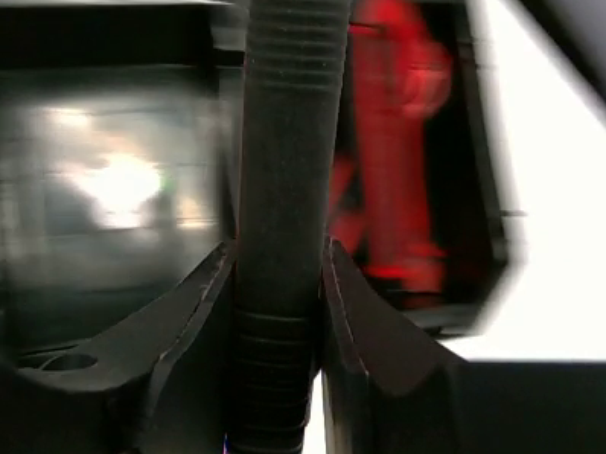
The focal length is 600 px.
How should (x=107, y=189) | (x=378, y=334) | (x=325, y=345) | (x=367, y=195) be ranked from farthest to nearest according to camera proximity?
(x=107, y=189)
(x=367, y=195)
(x=325, y=345)
(x=378, y=334)

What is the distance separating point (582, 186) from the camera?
39.7 cm

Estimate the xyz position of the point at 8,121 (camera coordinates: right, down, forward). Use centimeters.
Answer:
(-14.9, -5.4, 29.8)

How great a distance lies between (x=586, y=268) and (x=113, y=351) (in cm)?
37.8

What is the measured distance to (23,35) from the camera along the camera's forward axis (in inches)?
10.24

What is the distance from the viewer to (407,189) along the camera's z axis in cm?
29.5

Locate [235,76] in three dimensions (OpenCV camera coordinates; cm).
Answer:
(-2.9, -6.5, 25.4)

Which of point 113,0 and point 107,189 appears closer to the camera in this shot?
point 113,0

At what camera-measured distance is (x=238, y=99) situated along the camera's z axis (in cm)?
25.4

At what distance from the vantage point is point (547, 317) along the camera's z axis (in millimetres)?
382

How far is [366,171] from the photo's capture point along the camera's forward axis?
0.289m

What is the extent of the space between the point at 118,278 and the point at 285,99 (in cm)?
23.5

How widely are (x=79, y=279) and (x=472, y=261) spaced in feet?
0.654

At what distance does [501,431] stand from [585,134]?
1.368ft

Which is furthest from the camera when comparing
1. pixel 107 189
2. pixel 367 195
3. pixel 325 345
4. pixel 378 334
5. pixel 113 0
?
pixel 107 189

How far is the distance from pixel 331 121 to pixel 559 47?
0.375 m

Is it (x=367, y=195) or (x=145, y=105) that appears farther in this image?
(x=145, y=105)

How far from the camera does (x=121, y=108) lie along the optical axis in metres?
0.316

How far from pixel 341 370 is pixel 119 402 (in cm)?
3.3

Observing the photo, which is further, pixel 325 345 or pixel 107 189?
pixel 107 189

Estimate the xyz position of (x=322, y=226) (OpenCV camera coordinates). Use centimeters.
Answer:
(0.3, 0.0, 10.9)

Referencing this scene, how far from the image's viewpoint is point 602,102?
16.35 inches

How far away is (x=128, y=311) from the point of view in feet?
1.016
